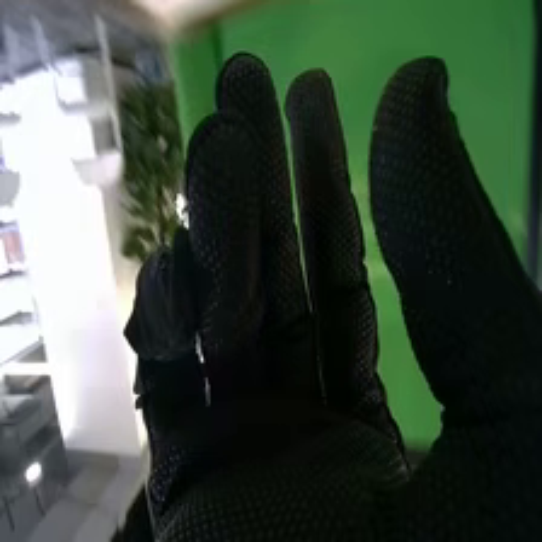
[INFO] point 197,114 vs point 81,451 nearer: point 197,114
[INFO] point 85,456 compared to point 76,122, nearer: point 76,122
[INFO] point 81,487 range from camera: 9.5 ft
